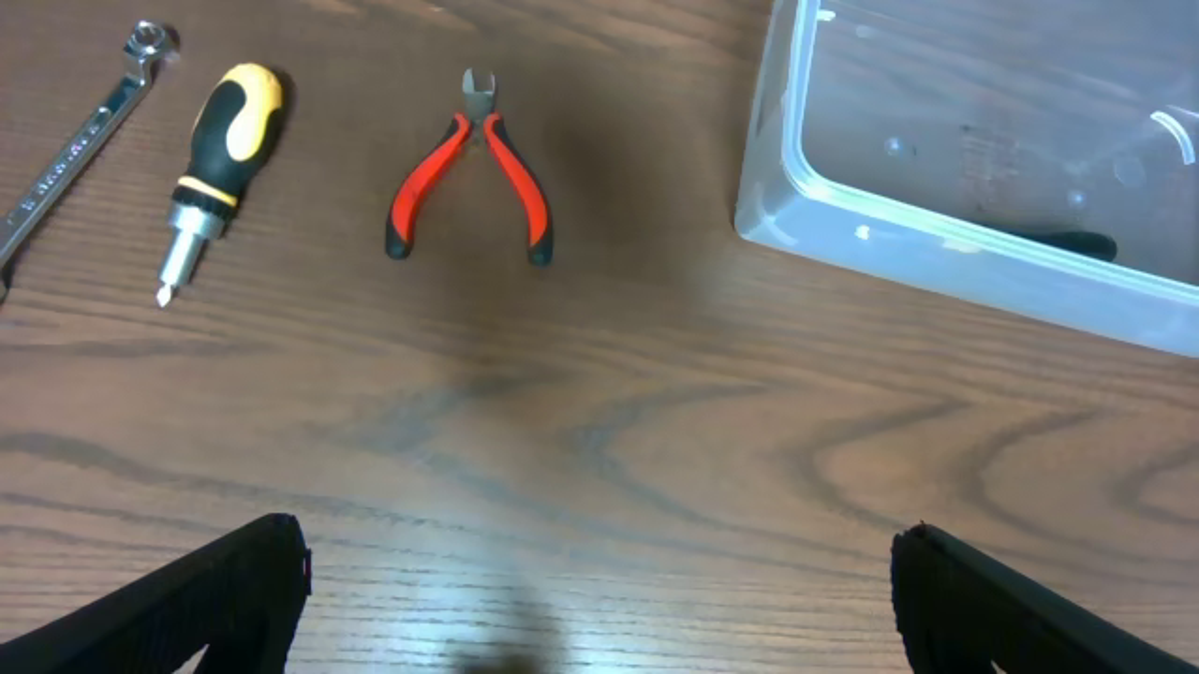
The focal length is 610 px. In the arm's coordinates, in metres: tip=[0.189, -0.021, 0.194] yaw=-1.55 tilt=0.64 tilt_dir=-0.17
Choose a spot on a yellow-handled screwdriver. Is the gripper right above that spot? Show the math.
Yellow-handled screwdriver: at (214, 160)
Spot straight below the gripper: (541, 478)
Error right in the picture ≈ -0.152 m
Error up in the picture ≈ 0.141 m
Picture right, in the arm's axes = (cos(yaw), sin(yaw)) = (cos(-1.55), sin(-1.55)) = (0.021, -1.000)
Picture up, in the arm's axes = (-sin(yaw), cos(yaw)) = (1.000, 0.021)
Move = error right · picture right + error up · picture up = -0.152 · (0.021, -1.000) + 0.141 · (1.000, 0.021) = (0.138, 0.155) m
Target = tip + move = (0.189, -0.021) + (0.138, 0.155) = (0.327, 0.134) m
Distance to move = √(0.138² + 0.155²) = 0.208 m
Lined up (within 0.02 m)? 0.208 ≥ 0.02, so no
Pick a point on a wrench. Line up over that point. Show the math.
Wrench: at (85, 139)
Spot straight below the gripper: (541, 478)
Error right in the picture ≈ -0.220 m
Error up in the picture ≈ 0.157 m
Picture right, in the arm's axes = (cos(yaw), sin(yaw)) = (cos(-1.55), sin(-1.55)) = (0.021, -1.000)
Picture up, in the arm's axes = (-sin(yaw), cos(yaw)) = (1.000, 0.021)
Move = error right · picture right + error up · picture up = -0.220 · (0.021, -1.000) + 0.157 · (1.000, 0.021) = (0.152, 0.223) m
Target = tip + move = (0.189, -0.021) + (0.152, 0.223) = (0.341, 0.202) m
Distance to move = √(0.152² + 0.223²) = 0.270 m
Lined up before moving (within 0.02 m)? 0.270 ≥ 0.02, so no
